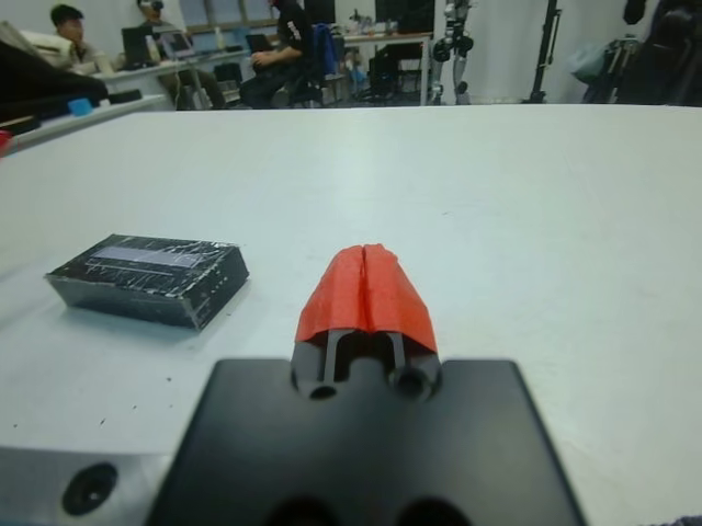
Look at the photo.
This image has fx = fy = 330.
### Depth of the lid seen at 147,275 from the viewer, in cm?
Approximately 20 centimeters.

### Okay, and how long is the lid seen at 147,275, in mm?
It's 124 millimeters long.

